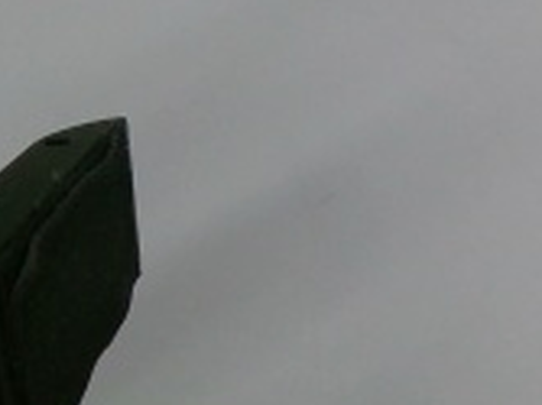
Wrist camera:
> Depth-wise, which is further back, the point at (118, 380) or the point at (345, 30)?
the point at (345, 30)
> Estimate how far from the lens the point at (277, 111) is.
about 23.8 centimetres
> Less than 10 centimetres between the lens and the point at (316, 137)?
no
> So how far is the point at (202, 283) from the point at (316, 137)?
about 6.1 centimetres
